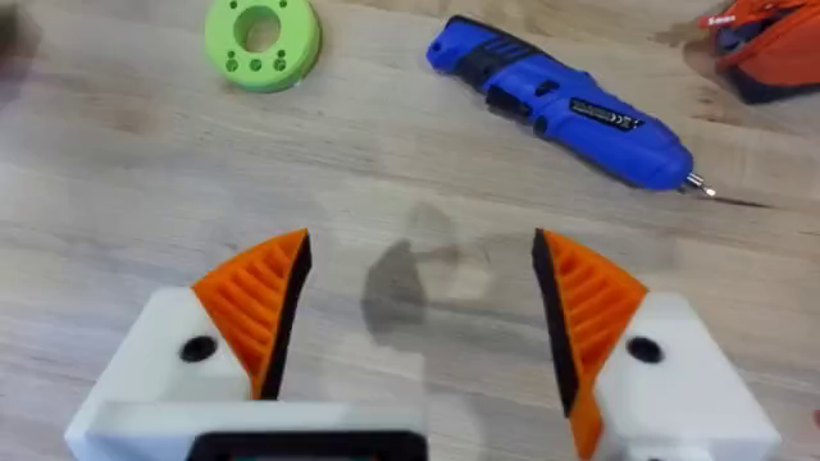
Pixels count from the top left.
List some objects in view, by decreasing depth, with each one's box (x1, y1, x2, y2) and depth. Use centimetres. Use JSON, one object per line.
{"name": "green plastic ring", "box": [205, 0, 320, 92], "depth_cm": 35.8}
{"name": "blue electric screwdriver", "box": [427, 15, 715, 197], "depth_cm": 32.0}
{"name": "orange tool", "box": [698, 0, 820, 104], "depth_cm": 30.3}

